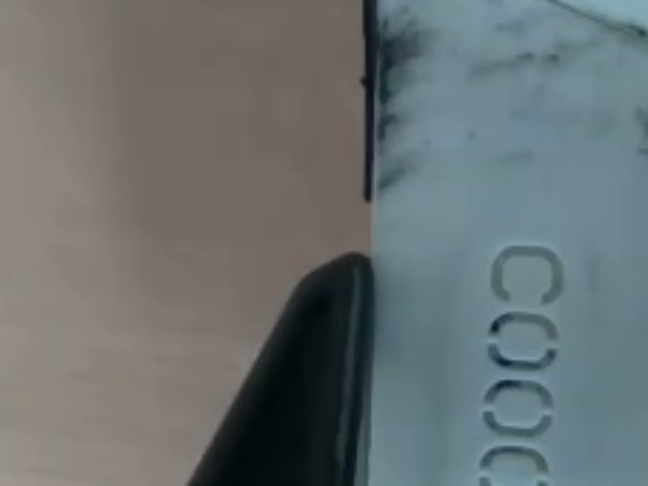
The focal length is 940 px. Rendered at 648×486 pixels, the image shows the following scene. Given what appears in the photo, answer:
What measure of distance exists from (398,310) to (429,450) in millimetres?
19

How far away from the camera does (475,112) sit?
0.398 feet

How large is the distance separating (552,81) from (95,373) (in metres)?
0.103

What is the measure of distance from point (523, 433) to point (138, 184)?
0.297ft

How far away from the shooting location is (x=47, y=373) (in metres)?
0.179

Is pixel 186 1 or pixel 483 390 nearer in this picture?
pixel 483 390

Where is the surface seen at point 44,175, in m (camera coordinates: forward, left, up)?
(0.181, 0.050, 0.012)

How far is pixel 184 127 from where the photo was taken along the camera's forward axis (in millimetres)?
179

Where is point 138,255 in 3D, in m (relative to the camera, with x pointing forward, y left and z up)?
(0.179, 0.033, -0.003)

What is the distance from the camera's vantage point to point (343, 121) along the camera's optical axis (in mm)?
176

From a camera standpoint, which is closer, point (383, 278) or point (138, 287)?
point (383, 278)

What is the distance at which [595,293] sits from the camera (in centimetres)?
12.0

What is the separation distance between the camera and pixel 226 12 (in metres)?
0.179

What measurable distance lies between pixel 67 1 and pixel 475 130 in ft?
0.310

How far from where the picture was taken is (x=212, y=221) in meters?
0.177

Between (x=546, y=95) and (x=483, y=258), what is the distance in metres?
0.023

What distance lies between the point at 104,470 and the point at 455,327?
0.085 metres

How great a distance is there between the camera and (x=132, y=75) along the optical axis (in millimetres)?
180

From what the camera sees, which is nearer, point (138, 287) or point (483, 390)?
point (483, 390)

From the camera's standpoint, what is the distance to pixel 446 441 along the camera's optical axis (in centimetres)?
12.3

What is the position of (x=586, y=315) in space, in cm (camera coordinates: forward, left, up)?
(12.0, -3.5, -1.0)
